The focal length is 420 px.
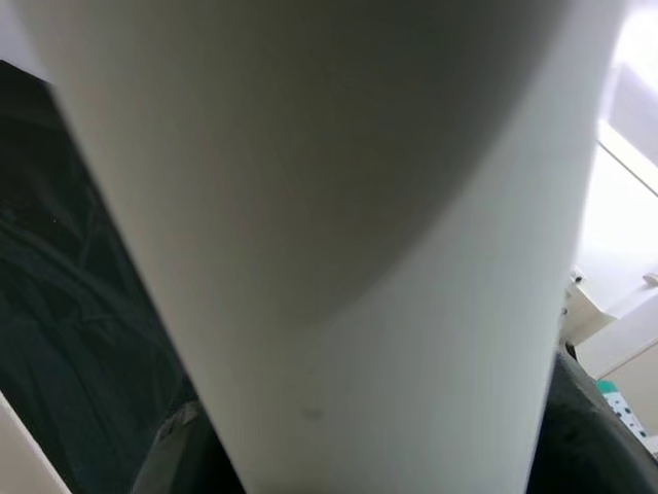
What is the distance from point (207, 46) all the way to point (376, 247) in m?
0.031

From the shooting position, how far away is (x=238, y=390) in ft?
0.215

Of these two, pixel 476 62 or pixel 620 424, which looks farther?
pixel 620 424

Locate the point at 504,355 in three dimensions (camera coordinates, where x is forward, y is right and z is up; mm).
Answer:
(60, 25, -16)

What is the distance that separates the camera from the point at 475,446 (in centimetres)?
6.4

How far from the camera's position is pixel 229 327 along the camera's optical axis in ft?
0.200

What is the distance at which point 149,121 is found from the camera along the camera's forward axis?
5.4 cm

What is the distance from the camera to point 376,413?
60mm

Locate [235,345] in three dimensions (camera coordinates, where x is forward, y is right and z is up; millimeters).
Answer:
(62, -14, -15)

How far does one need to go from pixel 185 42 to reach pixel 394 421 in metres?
0.057

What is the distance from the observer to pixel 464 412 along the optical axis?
0.061 m

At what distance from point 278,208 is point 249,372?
0.027 metres

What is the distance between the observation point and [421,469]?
0.064 meters

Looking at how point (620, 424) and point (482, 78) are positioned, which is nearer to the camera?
point (482, 78)

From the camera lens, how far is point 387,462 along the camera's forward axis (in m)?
0.064

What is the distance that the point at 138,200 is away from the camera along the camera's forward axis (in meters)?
0.062

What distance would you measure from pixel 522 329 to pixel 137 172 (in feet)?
0.195

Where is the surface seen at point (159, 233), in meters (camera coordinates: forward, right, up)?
(0.062, -0.026, 0.002)

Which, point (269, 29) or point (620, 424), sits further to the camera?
point (620, 424)
